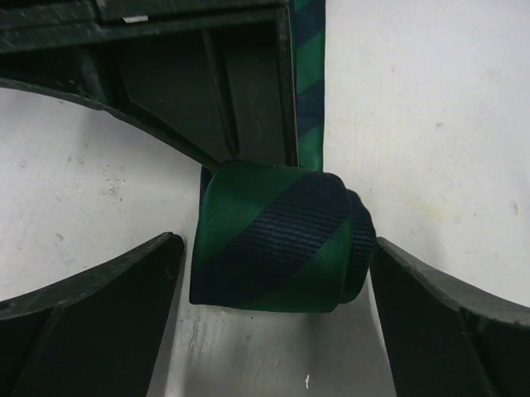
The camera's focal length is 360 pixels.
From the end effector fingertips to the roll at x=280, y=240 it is 43 mm.
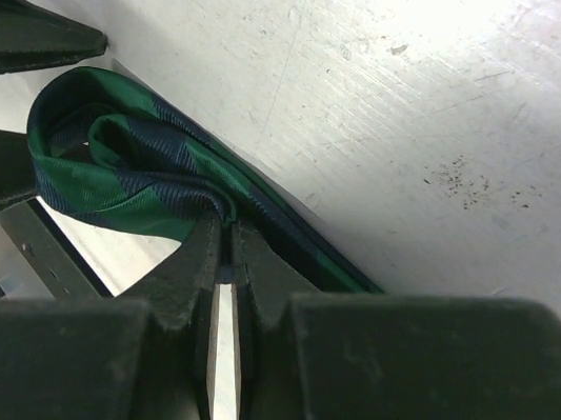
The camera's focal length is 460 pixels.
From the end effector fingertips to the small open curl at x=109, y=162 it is 44 mm.
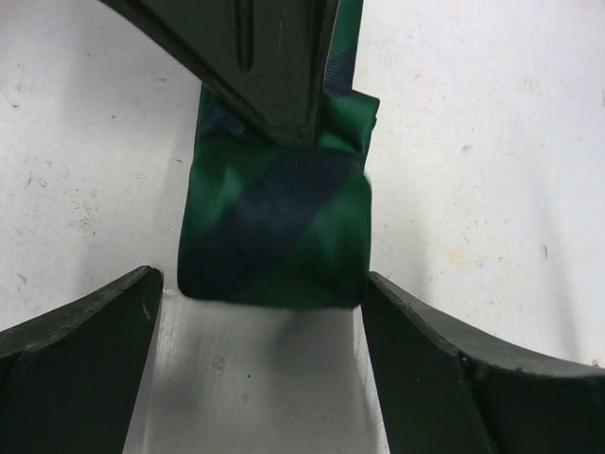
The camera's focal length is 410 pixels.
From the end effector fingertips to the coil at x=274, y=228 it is 35 mm.
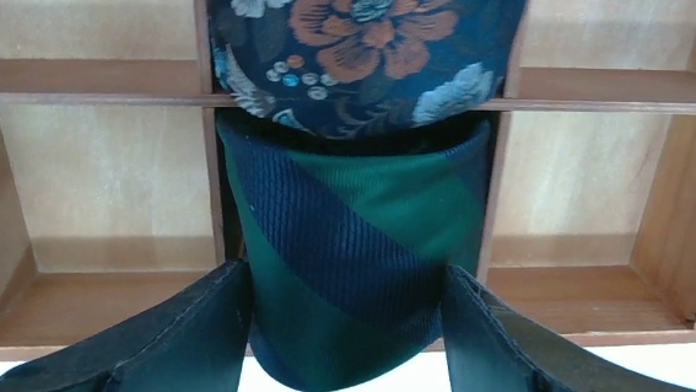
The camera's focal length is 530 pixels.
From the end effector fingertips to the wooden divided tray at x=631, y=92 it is 104 mm.
